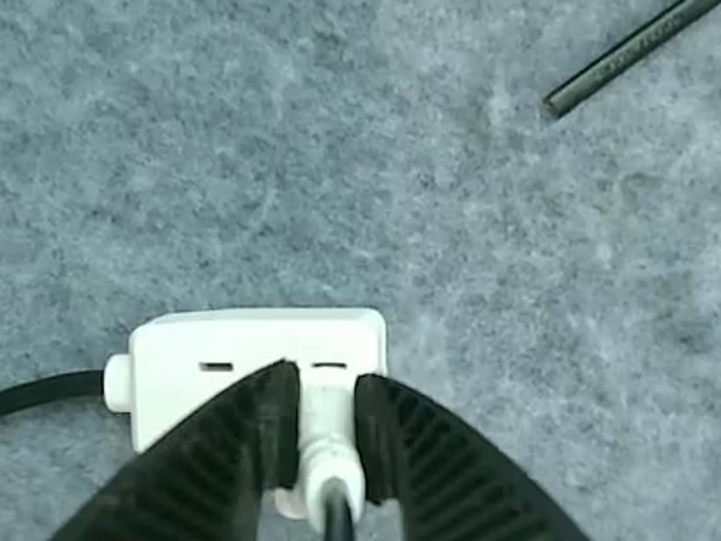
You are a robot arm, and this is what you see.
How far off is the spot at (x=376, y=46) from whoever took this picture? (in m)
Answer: About 0.19 metres.
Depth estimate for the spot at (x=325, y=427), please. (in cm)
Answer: About 13 centimetres.
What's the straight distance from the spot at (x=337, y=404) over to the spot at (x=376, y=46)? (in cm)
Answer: About 9 centimetres.
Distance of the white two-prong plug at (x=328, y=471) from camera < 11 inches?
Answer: Yes.
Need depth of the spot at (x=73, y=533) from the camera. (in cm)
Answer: About 9 centimetres.
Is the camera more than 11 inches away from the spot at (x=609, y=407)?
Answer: No.
